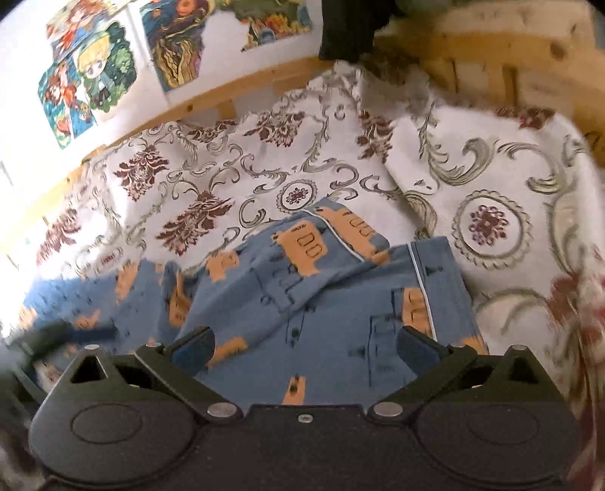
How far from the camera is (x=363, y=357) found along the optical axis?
0.614ft

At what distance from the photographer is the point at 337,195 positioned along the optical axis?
0.358m

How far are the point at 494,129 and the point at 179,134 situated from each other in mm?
727

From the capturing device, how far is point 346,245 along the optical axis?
0.279 meters

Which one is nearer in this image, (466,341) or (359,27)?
(466,341)

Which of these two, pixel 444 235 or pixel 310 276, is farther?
pixel 310 276

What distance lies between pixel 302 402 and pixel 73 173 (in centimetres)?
103.2

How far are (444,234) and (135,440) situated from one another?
0.254 m

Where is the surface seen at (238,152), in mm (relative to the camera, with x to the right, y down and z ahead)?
(-147, -232, 567)

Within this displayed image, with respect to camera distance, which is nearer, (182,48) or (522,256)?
(522,256)

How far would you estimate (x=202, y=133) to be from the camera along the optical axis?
0.716 meters

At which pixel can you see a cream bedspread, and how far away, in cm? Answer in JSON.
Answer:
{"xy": [235, 181], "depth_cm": 54.9}

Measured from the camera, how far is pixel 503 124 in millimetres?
213

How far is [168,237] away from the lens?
46.6cm

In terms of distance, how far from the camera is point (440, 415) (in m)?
0.051

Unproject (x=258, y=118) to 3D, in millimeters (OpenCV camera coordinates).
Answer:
(-117, -346, 618)

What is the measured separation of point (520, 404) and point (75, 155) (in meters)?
1.343

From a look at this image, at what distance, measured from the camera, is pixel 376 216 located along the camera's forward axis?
0.995ft
